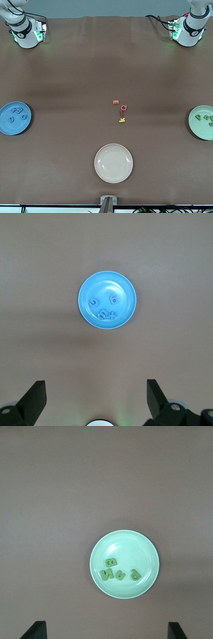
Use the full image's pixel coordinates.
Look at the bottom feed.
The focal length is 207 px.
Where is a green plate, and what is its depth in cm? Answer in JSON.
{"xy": [129, 545], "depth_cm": 61.3}
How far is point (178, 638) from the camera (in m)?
0.125
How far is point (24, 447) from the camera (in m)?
0.603
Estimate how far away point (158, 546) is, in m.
0.617
